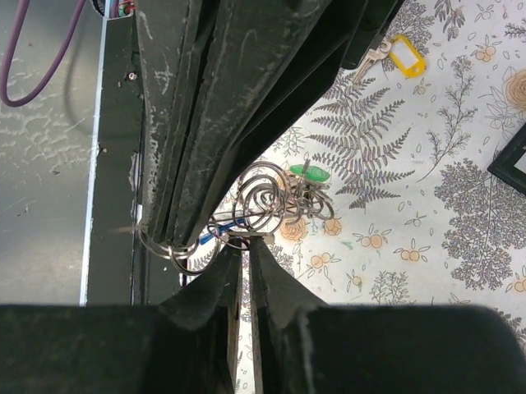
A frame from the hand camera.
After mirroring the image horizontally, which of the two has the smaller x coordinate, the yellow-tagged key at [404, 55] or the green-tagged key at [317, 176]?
the yellow-tagged key
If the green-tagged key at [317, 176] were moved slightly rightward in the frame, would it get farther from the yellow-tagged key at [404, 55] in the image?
no
